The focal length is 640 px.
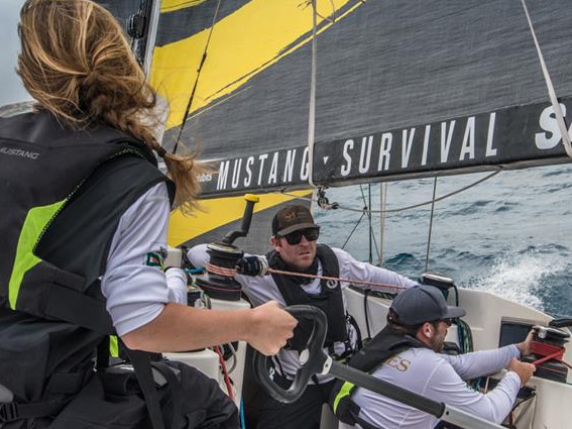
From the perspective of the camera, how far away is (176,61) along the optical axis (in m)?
4.18

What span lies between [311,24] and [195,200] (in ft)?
6.43

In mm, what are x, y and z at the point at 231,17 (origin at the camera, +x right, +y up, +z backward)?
(-312, 1123, -3664)

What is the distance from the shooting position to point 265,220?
3887 millimetres

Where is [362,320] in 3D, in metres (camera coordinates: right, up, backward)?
(0.38, -0.52, -3.15)

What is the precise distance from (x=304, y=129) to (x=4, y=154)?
6.30 feet

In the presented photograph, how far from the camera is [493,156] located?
71.9 inches

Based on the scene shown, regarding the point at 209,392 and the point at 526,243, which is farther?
the point at 526,243

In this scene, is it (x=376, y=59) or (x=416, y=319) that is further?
(x=376, y=59)

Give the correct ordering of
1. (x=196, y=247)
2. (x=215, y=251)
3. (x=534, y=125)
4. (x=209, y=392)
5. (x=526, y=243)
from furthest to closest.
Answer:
(x=526, y=243) → (x=196, y=247) → (x=215, y=251) → (x=534, y=125) → (x=209, y=392)

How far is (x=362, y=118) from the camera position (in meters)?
2.38

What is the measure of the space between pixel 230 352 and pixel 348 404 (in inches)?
17.7

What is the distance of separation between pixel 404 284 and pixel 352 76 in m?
1.07

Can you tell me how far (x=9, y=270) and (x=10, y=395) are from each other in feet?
0.56

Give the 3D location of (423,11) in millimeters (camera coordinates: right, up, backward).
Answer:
(492, 727, -2322)

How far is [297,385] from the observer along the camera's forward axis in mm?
1132

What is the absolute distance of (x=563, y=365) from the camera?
2506mm

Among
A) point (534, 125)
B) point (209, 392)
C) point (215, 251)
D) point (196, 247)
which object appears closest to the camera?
point (209, 392)

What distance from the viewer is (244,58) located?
334cm

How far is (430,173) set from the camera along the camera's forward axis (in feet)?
6.60

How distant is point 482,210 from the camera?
1202cm

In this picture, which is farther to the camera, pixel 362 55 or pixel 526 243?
pixel 526 243

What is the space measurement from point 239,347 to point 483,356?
0.90 m
